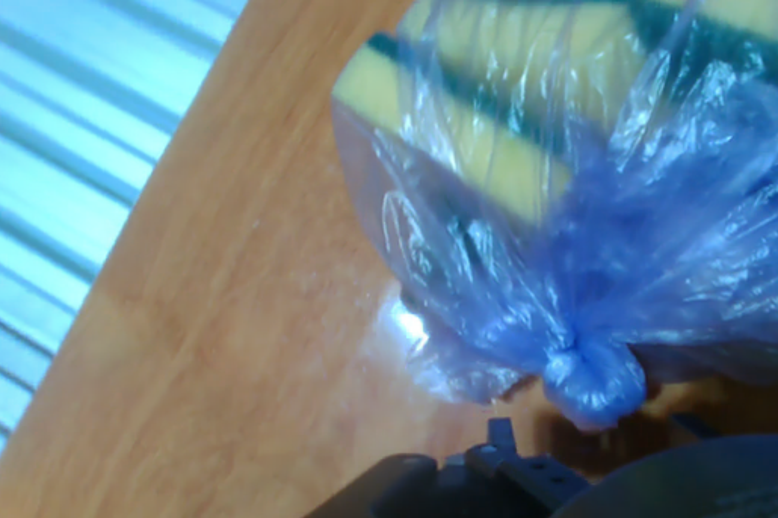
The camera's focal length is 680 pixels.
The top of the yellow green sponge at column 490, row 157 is 13 centimeters above the table.
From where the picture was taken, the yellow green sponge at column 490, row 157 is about 23 centimeters away.
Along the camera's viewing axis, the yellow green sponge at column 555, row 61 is 21 centimeters out.
